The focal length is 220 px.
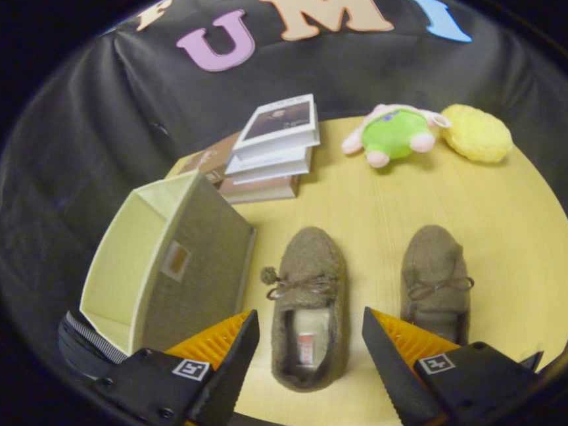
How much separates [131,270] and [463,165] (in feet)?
2.339

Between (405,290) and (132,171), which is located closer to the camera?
(405,290)

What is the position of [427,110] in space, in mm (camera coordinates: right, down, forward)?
(515, -468, 591)

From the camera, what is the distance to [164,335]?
0.522 ft

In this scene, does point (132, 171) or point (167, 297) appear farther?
point (132, 171)

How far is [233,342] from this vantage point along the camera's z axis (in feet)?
0.306

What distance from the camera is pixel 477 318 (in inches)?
6.16

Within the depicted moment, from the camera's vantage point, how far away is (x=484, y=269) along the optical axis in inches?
7.66

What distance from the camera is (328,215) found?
369 mm

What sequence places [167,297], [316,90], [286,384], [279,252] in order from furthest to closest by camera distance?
1. [316,90]
2. [279,252]
3. [167,297]
4. [286,384]

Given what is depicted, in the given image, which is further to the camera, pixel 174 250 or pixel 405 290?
pixel 174 250

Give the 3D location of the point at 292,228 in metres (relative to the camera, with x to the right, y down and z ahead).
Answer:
(0.015, 0.031, 0.372)

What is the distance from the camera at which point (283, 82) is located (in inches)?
26.59

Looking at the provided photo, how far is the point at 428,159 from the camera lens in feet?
1.254

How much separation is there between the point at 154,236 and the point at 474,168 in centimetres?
69.0

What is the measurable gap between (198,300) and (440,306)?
0.852 ft

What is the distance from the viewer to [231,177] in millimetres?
464

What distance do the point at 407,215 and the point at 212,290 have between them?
323 mm

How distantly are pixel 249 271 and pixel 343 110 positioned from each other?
735 mm

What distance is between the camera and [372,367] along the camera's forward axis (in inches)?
6.91

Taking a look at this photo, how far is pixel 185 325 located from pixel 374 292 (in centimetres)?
24.2

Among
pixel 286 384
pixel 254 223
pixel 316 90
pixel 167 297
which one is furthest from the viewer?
pixel 316 90

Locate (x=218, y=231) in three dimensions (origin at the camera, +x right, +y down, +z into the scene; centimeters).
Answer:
(-9.2, 2.7, 29.0)
